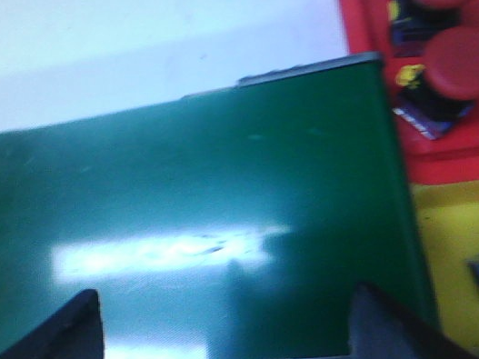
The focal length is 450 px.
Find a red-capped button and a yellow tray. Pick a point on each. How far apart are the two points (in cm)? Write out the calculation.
Red-capped button: pixel (464, 64), depth ≈ 22.4 cm
Yellow tray: pixel (467, 218), depth ≈ 28.7 cm
Offset across the image ≈ 8.7 cm
Depth offset = 28.7 - 22.4 = 6.3 cm
Distance = √(offset across the image² + depth offset²) = √(8.7² + 6.3²) = 10.7 cm
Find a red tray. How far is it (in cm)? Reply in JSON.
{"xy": [477, 150], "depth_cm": 27.7}
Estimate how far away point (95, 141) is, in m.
0.259
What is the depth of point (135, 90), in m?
0.336
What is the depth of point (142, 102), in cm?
33.4
